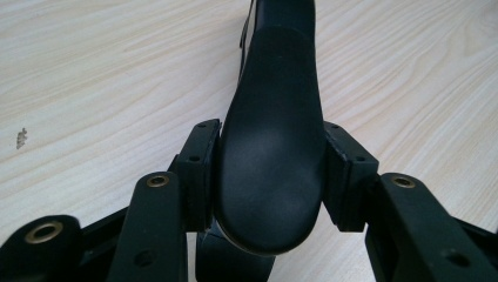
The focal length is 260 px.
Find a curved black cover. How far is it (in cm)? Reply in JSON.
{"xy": [270, 169], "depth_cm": 8.5}
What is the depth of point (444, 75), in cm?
25.3
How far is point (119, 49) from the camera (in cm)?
21.6
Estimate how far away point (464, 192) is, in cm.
19.1
